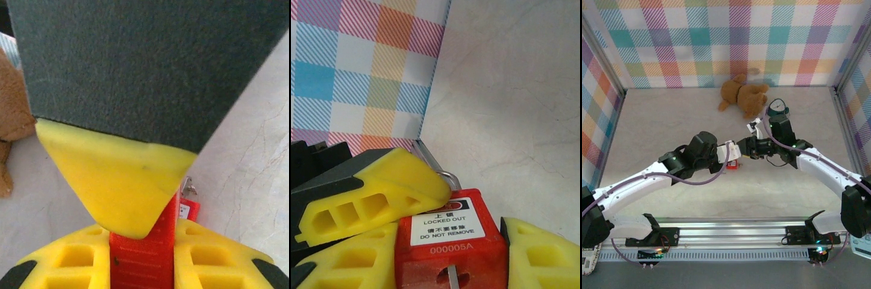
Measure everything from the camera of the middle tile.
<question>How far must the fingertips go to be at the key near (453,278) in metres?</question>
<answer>Approximately 0.019 m</answer>
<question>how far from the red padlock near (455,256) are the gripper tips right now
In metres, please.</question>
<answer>Approximately 0.018 m</answer>
